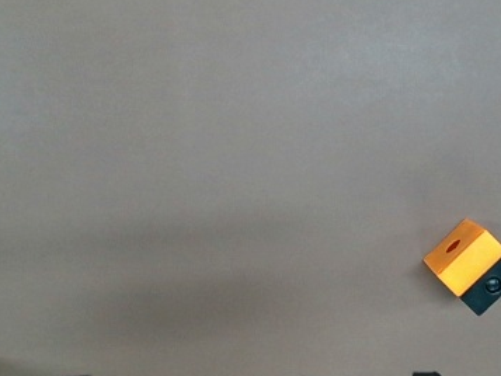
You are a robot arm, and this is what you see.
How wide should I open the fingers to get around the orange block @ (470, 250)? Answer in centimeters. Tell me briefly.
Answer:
From the image, the width of the orange block @ (470, 250) is estimated at 6.9 centimetres.
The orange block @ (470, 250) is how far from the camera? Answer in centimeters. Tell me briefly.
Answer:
In this image, the depth of the orange block @ (470, 250) is roughly 57.2 centimetres.
